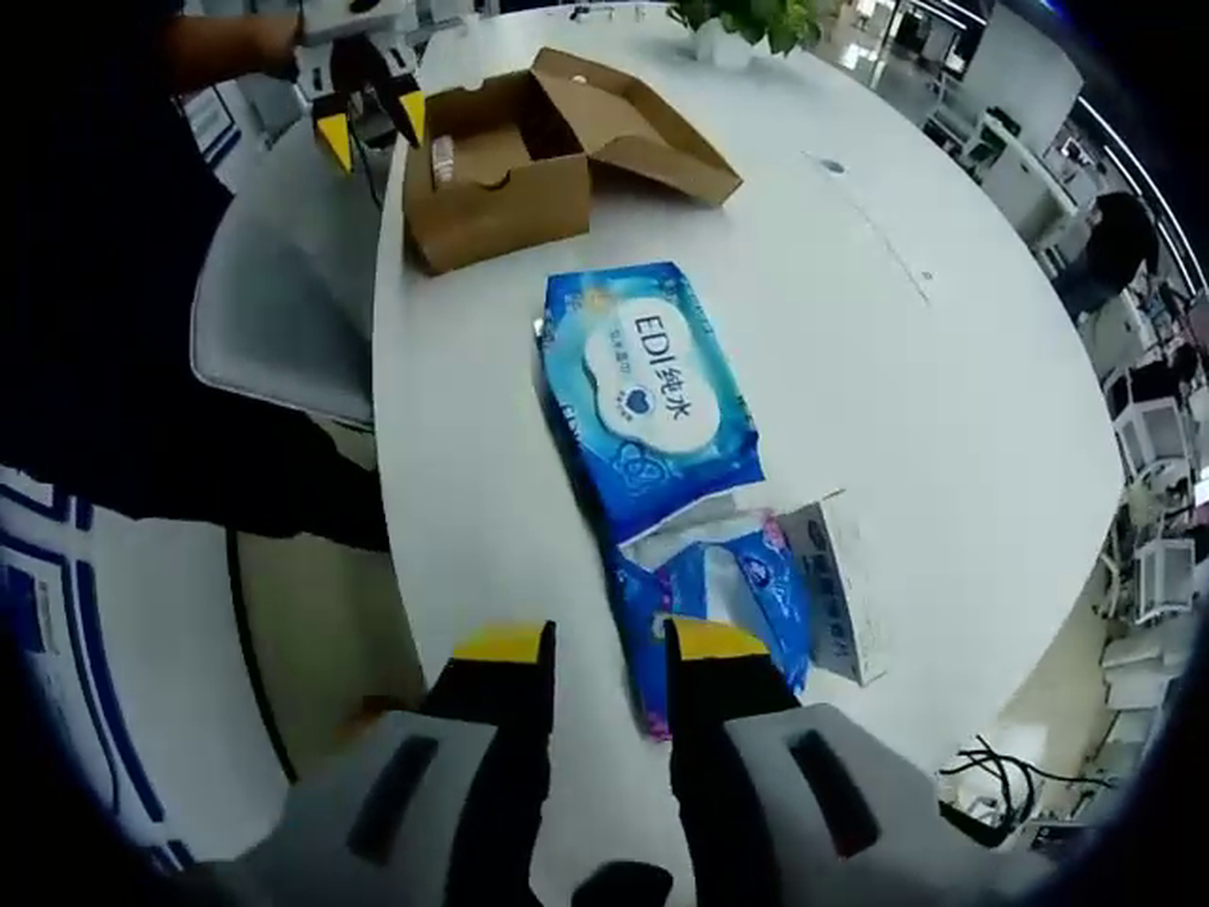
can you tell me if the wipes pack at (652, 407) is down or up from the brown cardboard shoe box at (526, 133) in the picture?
Down
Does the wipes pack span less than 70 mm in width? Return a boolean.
False
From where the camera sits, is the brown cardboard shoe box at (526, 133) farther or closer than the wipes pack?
Farther
